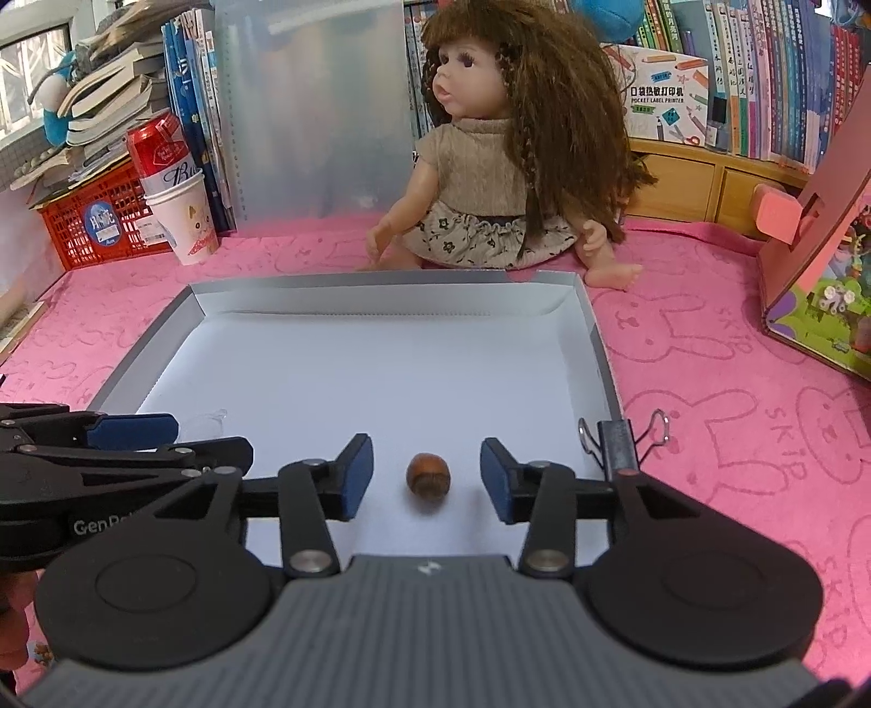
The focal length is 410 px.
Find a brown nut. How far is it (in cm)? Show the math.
Position in the image: (428, 477)
Edge pixels: (406, 477), (449, 477)
Apparent size = 449 - 406 = 43 px
Actual size ≈ 1.9 cm
Distance = focal length * actual size / apparent size = 410 * 1.9 / 43 = 18.1 cm
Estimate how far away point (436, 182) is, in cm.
31.7
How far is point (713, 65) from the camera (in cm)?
25.7
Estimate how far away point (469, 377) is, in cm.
23.3
